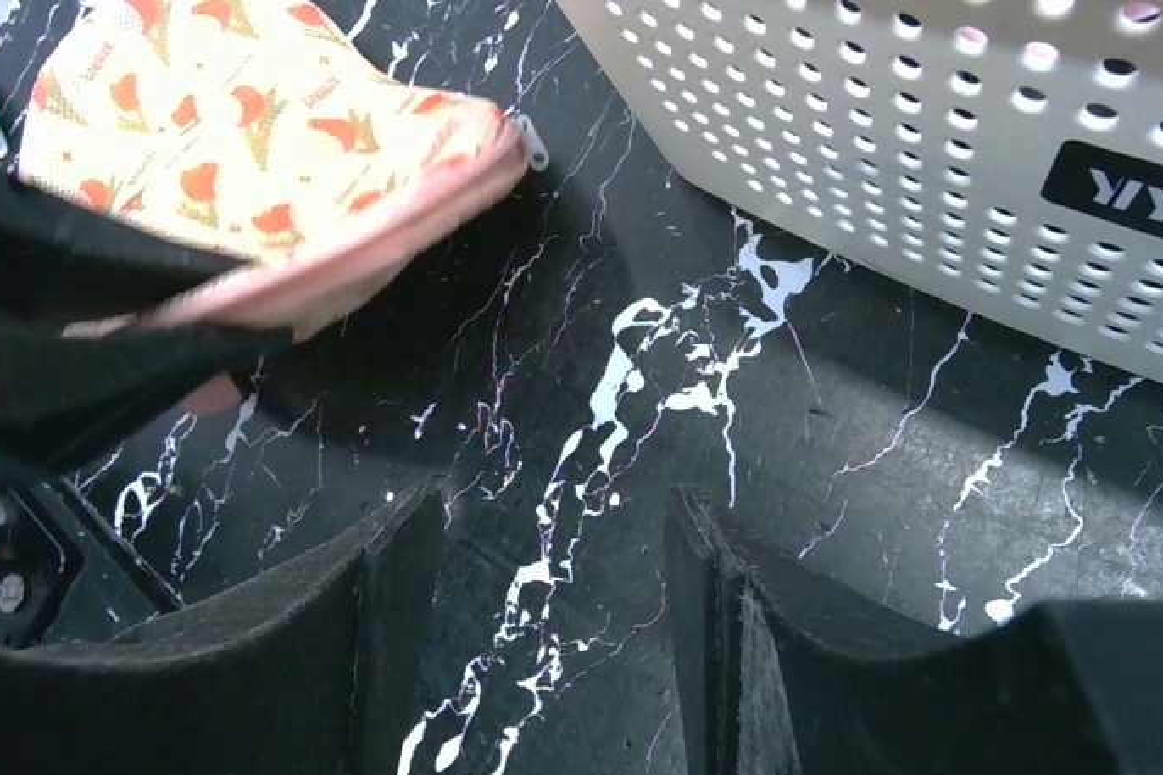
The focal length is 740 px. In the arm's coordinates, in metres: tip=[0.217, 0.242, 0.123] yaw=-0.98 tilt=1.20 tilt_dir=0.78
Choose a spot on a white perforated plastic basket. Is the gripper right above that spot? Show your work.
White perforated plastic basket: at (1036, 153)
Where the gripper would land: (699, 547)
Gap right in the image: about 0.095 m
Gap up in the image: about 0.053 m
Image right, in the arm's axes = (cos(yaw), sin(yaw)) = (cos(-0.98), sin(-0.98)) = (0.557, -0.830)
Image up, in the arm's axes = (-sin(yaw), cos(yaw)) = (0.830, 0.557)
Move = gap right * image right + gap up * image up = 0.095 * (0.557, -0.830) + 0.053 * (0.830, 0.557) = (0.097, -0.049) m
New position = tip + move = (0.217, 0.242) + (0.097, -0.049) = (0.314, 0.193) m
Distance to move = sqrt(0.097^2 + (-0.049)^2) = 0.109 m
Lined up (within 0.02 m)? 0.109 >= 0.02, so no
